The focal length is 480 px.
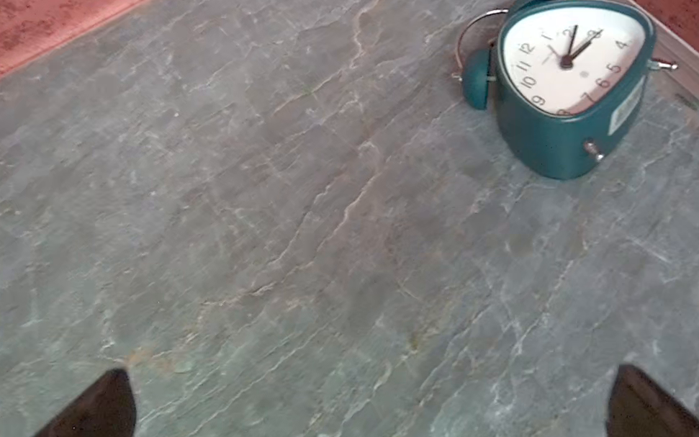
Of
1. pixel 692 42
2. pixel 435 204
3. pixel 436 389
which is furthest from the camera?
pixel 692 42

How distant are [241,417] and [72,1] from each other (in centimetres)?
38.3

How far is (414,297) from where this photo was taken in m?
0.278

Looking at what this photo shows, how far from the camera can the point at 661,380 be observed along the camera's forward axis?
0.237 meters

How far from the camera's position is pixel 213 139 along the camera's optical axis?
0.352m

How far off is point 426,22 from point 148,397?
288 millimetres

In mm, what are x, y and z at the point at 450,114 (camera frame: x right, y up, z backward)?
(67, 65, -313)

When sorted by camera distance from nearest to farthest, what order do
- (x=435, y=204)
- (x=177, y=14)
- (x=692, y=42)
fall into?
(x=435, y=204), (x=692, y=42), (x=177, y=14)

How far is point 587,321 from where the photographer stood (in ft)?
0.830

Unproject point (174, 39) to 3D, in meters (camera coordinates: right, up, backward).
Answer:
(-0.151, 0.145, -0.402)

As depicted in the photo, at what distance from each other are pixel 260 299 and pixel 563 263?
0.171 metres

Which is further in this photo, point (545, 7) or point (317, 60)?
point (317, 60)

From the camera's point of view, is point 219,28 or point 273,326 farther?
point 219,28

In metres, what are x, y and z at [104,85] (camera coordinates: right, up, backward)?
(-0.206, 0.106, -0.400)

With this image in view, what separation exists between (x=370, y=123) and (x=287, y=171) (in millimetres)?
63

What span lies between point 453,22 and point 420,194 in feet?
0.431

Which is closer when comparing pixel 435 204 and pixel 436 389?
pixel 436 389

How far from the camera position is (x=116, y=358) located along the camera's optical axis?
12.10 inches

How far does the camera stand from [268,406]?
0.906ft

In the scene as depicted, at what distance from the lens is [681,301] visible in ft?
0.806

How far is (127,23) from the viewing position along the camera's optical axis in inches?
16.70

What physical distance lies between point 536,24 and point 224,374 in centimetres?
25.4

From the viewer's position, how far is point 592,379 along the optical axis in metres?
0.244
